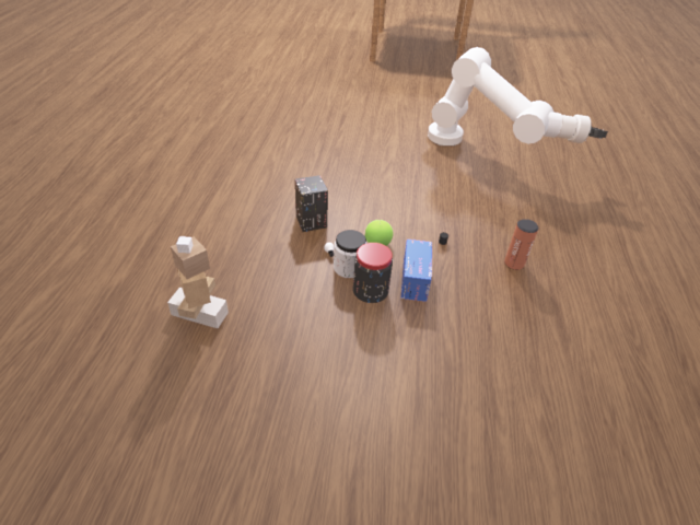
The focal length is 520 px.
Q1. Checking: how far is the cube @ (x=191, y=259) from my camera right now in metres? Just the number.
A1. 1.05

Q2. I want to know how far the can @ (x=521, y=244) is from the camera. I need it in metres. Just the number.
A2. 1.30

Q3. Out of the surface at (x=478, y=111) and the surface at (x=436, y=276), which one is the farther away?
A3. surface at (x=478, y=111)

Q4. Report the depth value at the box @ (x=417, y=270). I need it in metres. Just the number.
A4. 1.23

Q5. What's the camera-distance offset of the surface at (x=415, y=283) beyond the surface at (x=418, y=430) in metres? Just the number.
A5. 0.22

